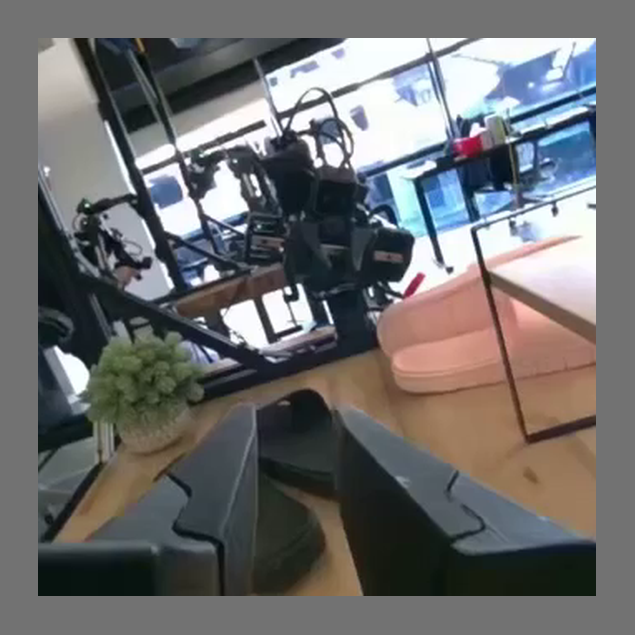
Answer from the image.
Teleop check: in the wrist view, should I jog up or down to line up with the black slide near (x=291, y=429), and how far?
21.9 cm down
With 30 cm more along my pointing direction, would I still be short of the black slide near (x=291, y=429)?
Yep
